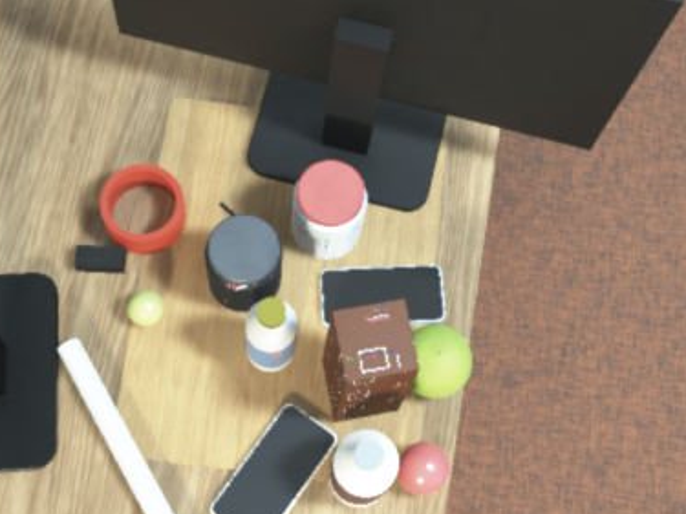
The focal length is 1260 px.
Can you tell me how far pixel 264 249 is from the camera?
134.2cm

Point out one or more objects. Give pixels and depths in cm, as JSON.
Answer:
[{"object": "jar", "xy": [244, 262], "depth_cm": 133.6}, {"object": "phone", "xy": [273, 474], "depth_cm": 137.5}]

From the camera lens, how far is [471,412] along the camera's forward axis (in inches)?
81.23

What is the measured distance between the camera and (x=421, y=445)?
1.36 m

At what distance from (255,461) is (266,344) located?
0.484 ft

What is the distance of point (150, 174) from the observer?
144.1cm

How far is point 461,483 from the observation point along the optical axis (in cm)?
202.7

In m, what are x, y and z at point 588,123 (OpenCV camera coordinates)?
(0.262, -0.143, 1.337)

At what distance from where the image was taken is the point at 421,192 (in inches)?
58.44

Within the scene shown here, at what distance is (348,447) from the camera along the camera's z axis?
128.2cm

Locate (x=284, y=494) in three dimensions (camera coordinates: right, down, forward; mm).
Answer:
(-63, 256, 1369)

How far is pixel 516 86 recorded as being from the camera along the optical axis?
1298mm
